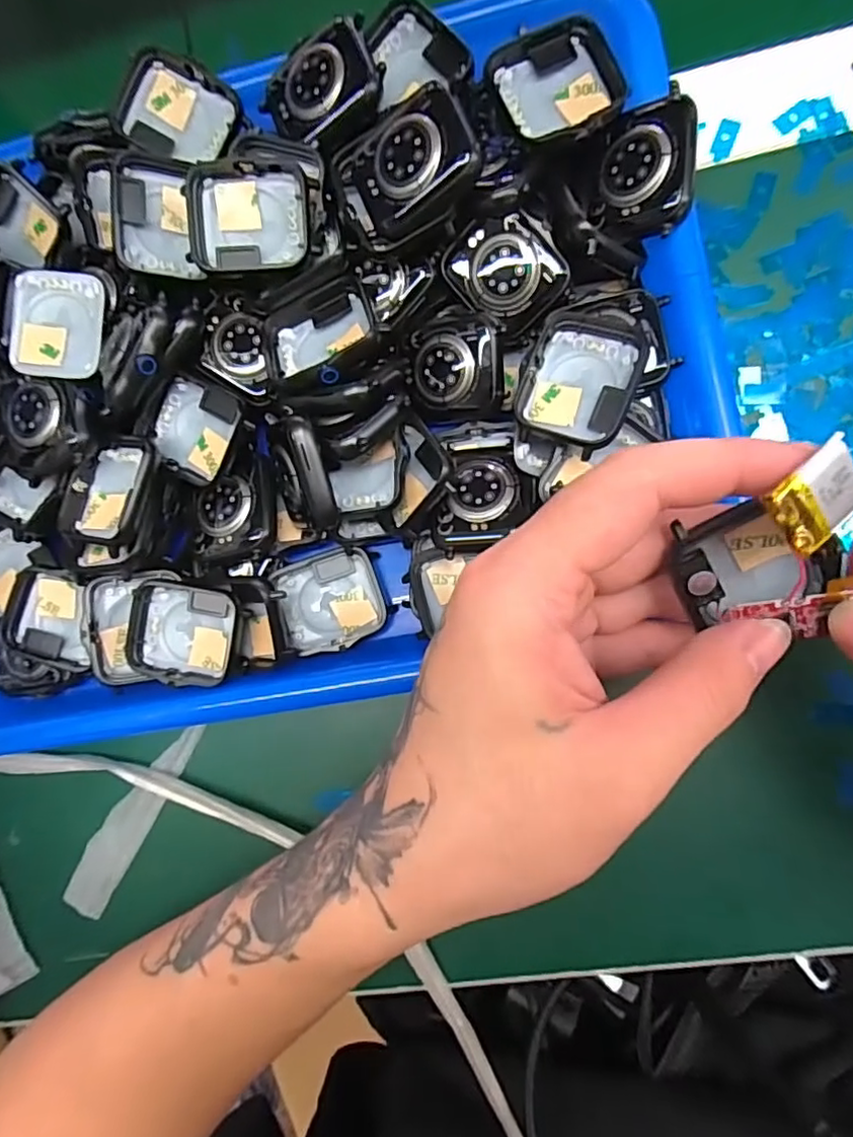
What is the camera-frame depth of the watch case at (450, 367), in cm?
23.1
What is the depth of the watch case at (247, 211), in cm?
21.6
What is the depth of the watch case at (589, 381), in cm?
20.9
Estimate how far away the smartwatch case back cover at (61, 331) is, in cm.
22.5
